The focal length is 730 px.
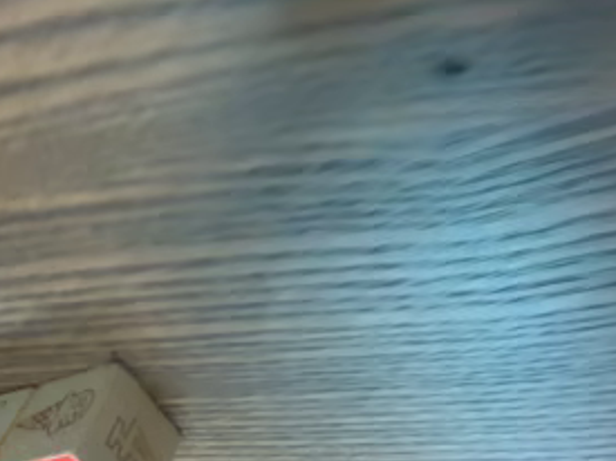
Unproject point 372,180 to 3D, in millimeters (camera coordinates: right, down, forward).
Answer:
(12, -9, 138)

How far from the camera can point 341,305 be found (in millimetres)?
156

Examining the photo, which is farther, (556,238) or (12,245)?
(12,245)

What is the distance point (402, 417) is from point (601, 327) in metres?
0.048

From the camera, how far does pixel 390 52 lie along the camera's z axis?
0.125 meters

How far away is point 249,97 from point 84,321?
0.074 metres

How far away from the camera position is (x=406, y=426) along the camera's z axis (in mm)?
173

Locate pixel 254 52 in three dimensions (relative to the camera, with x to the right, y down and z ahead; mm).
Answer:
(-10, -31, 128)

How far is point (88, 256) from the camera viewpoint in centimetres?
15.9

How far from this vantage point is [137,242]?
15.5cm

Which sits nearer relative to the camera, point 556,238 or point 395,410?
point 556,238

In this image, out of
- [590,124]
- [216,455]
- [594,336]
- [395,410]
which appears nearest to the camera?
[590,124]

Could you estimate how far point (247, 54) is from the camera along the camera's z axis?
0.129m

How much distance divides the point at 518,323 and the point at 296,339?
0.153 feet

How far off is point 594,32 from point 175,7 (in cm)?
6.7

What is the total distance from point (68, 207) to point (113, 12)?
0.148 feet

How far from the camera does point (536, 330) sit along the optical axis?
0.151 metres

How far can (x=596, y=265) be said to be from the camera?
141 millimetres

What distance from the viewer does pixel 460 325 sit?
0.154 meters

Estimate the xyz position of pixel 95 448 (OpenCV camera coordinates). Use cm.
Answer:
(-4.8, 4.9, 15.8)

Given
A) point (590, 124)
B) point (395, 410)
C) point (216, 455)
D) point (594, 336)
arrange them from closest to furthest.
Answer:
point (590, 124) < point (594, 336) < point (395, 410) < point (216, 455)

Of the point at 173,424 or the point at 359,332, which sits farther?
the point at 173,424
